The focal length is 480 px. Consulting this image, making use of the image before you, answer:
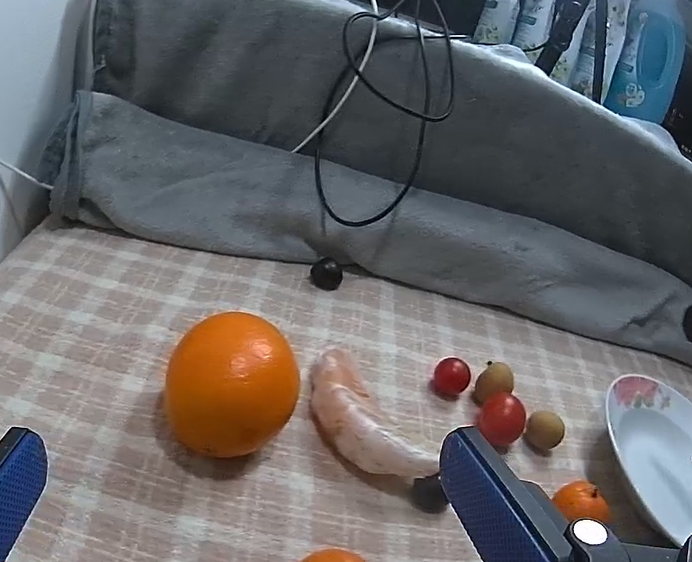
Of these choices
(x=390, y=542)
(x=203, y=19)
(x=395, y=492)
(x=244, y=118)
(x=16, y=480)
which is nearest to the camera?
(x=16, y=480)

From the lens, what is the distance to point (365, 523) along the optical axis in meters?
0.215

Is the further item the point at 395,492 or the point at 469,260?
the point at 469,260

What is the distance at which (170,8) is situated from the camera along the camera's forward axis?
1.035 feet

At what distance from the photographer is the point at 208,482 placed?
20.4 cm

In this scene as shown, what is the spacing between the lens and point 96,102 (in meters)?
0.314

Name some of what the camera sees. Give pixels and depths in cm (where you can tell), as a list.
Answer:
- white floral plate [679,466]
- peeled pomelo segment [362,431]: 23.4 cm
- large orange [232,393]: 19.5 cm
- rolled grey blanket [409,212]: 38.0 cm
- small dark ball [325,272]: 36.3 cm
- checked tablecloth [112,540]: 16.3 cm

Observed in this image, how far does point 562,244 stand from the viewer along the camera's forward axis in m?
0.426

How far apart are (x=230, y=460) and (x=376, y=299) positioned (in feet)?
0.620

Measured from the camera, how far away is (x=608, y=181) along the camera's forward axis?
1.364ft

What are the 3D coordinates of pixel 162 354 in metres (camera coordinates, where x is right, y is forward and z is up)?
(-0.105, 0.260, -0.043)

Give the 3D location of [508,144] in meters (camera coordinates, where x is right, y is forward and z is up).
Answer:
(0.146, 0.396, 0.118)

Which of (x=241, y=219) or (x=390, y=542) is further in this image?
(x=241, y=219)

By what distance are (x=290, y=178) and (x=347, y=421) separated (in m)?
0.207

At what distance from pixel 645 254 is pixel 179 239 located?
0.478 m

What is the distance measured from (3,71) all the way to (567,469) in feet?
1.508

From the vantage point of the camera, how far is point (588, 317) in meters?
0.434

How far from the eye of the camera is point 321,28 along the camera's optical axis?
34.0cm
